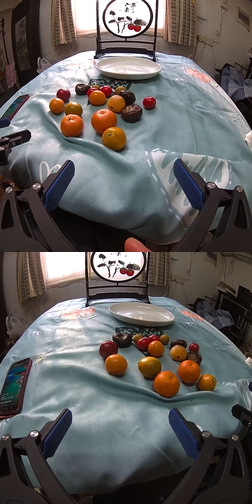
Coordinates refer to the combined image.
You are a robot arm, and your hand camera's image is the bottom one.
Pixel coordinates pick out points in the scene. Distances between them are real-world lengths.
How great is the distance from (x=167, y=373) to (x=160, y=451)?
0.383 ft

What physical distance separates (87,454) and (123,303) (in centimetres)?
55.2

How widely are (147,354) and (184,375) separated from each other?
0.332ft

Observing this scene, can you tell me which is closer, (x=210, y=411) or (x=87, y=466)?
(x=87, y=466)

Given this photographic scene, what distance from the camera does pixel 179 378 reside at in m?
0.220

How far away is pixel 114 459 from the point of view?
0.113 m

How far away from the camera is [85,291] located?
3.116 feet

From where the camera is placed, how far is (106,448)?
0.122 m

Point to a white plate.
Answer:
[170, 319]

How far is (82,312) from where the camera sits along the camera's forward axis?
1.443ft

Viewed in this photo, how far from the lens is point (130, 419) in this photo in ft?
0.491

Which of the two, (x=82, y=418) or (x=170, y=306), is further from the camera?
(x=170, y=306)

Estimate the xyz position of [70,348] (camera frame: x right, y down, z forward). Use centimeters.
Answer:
(-13.8, -7.4, 27.0)

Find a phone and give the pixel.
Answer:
(14, 385)

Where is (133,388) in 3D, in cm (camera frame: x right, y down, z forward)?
(1.1, 1.7, 19.0)

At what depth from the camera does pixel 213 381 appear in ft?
0.566

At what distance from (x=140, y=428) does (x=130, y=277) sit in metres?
0.706

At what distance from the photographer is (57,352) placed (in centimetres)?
25.6

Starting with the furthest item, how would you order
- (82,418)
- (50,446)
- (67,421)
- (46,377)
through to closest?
(46,377)
(82,418)
(67,421)
(50,446)
